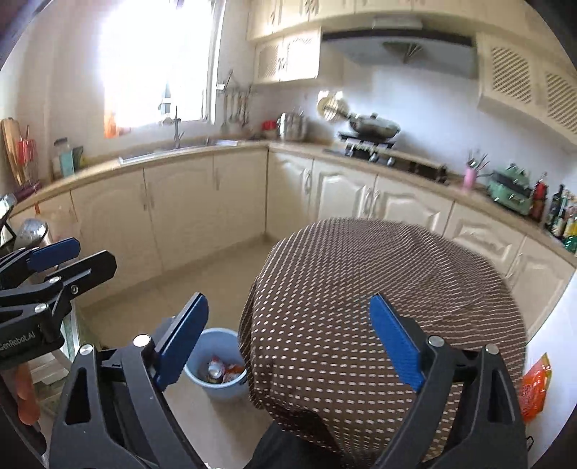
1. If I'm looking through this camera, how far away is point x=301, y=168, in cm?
133.8 centimeters from the camera.
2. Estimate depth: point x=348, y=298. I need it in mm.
Looks like 324 millimeters.
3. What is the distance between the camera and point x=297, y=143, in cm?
It's roughly 162.7 centimeters from the lens.
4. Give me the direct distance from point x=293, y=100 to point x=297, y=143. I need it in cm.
Just about 59.5 centimeters.
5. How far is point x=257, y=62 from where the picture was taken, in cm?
159.3 centimeters, roughly.
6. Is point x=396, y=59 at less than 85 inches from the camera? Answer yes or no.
yes
